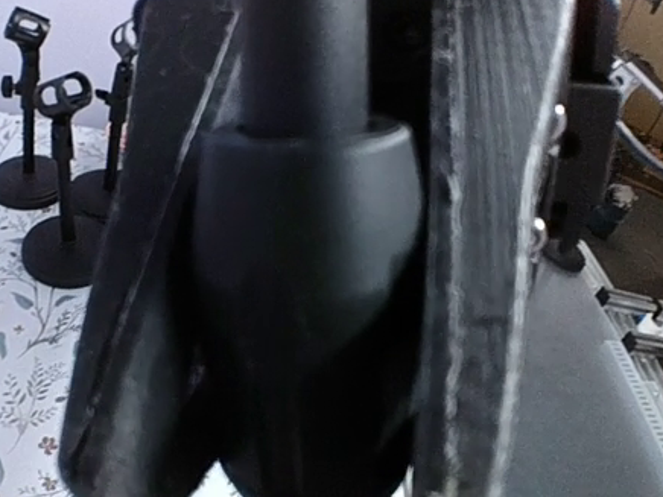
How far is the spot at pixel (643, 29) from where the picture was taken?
In this image, the depth of the spot at pixel (643, 29) is roughly 331.7cm.
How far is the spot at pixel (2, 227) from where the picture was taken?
In this image, the depth of the spot at pixel (2, 227) is roughly 53.1cm.
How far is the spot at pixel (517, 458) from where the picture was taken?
In this image, the depth of the spot at pixel (517, 458) is roughly 51.4cm.
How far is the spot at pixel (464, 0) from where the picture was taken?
In this image, the depth of the spot at pixel (464, 0) is roughly 6.2cm.
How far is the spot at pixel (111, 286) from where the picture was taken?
In this image, the depth of the spot at pixel (111, 286) is roughly 4.3cm.
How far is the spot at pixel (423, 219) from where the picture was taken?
In this image, the depth of the spot at pixel (423, 219) is roughly 4.7cm.
